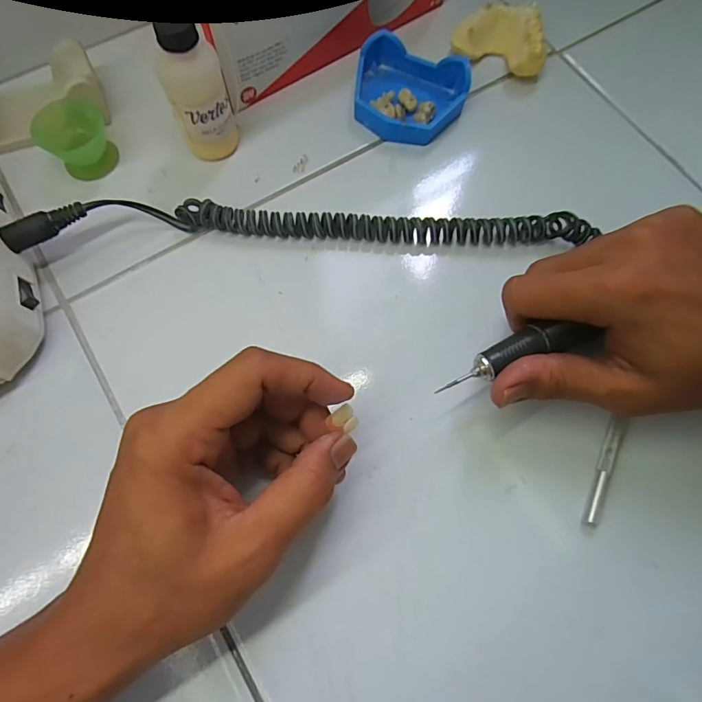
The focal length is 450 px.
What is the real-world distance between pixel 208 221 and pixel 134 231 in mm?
51

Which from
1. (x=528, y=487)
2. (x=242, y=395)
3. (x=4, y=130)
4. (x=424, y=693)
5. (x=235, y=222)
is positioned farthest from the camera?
(x=4, y=130)

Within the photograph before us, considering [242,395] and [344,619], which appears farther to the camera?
[344,619]

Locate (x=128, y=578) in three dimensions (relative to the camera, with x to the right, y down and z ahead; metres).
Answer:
(-0.083, 0.085, 0.167)

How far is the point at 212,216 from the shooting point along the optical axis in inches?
11.16

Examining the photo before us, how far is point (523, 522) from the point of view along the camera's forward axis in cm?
24.1

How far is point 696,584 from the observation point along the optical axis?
23.6cm

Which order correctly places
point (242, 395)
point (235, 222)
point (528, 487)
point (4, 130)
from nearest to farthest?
point (242, 395)
point (528, 487)
point (235, 222)
point (4, 130)

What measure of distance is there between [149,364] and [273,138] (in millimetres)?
180

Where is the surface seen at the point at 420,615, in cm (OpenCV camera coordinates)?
(3.4, 13.2, 22.5)

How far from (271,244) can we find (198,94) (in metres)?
0.095

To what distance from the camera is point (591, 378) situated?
0.216m

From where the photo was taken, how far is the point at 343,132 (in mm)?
323

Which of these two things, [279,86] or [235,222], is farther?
[279,86]

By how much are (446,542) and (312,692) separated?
0.311 feet

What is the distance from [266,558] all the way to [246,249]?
0.190 meters

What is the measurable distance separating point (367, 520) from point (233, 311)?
0.480 feet

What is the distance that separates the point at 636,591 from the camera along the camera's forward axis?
9.11 inches

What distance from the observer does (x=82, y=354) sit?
26.7 centimetres

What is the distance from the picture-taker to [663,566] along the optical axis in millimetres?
236

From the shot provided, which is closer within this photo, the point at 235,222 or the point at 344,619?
the point at 344,619

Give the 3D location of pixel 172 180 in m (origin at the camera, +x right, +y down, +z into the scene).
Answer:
(-0.122, -0.116, 0.307)

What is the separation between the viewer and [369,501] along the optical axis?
244 mm
